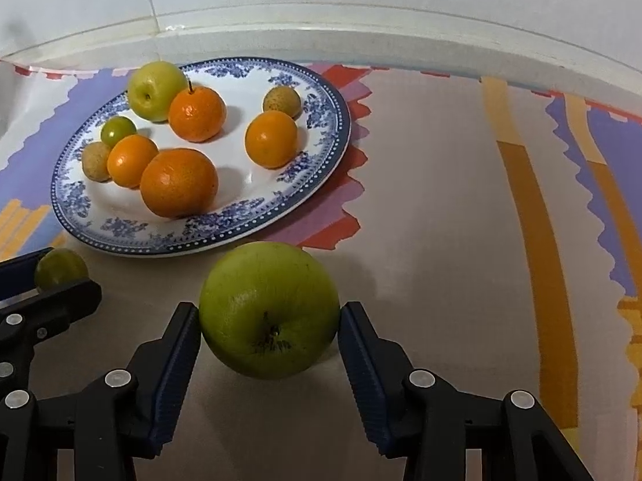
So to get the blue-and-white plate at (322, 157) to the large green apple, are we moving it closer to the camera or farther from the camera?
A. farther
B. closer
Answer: B
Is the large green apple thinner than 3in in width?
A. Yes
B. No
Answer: A
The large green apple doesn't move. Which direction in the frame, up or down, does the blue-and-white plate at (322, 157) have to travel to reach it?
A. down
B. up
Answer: A
